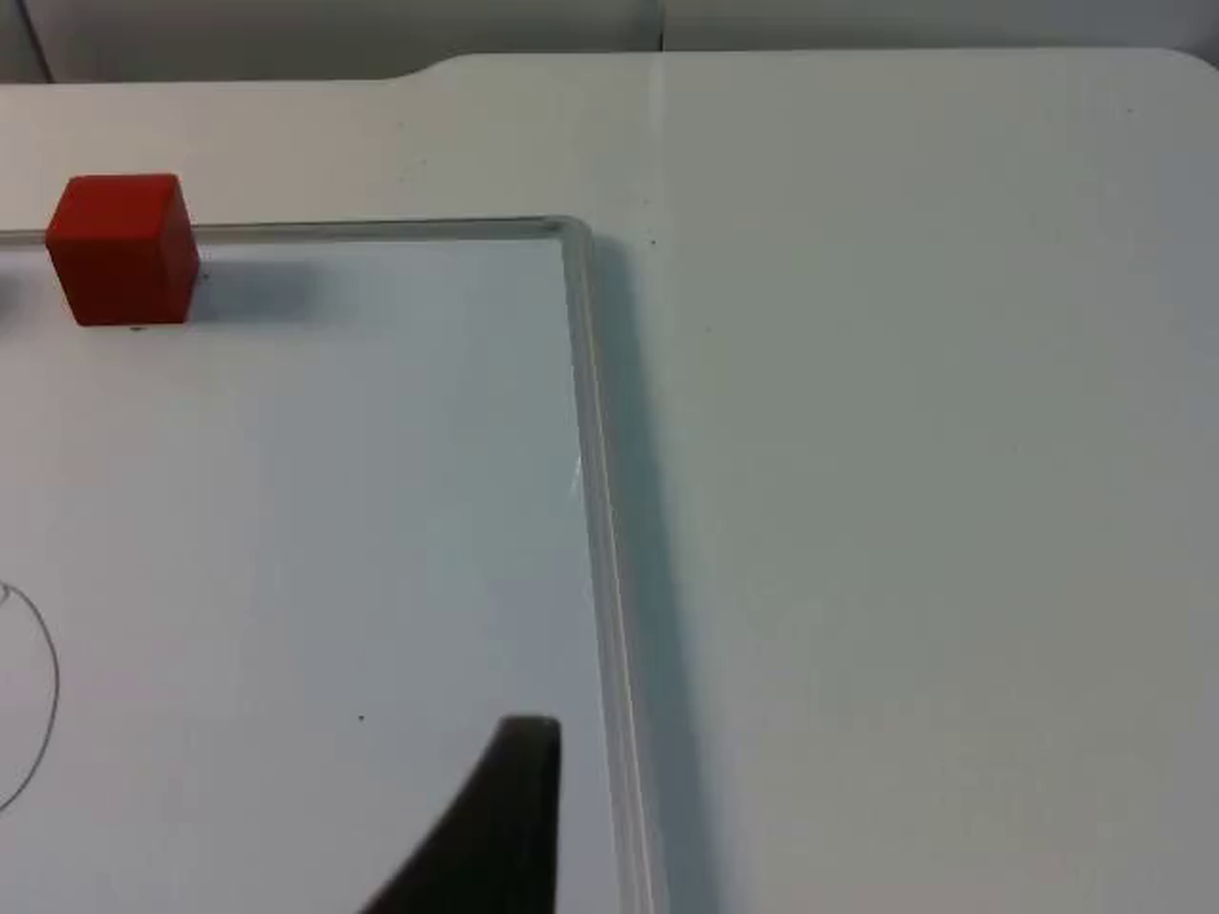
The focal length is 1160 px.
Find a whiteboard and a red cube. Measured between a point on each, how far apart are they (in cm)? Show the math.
Whiteboard: at (294, 513), depth ≈ 47.5 cm
Red cube: at (120, 242), depth ≈ 50.7 cm
Gap across the image ≈ 14.3 cm
Depth gap = 50.7 − 47.5 = 3.2 cm
Straight-line distance = √(gap across the image² + depth gap²) = √(14.3² + 3.2²) = 14.7 cm
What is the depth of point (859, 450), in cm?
51.2
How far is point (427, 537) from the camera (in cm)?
47.0
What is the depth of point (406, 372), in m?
0.533
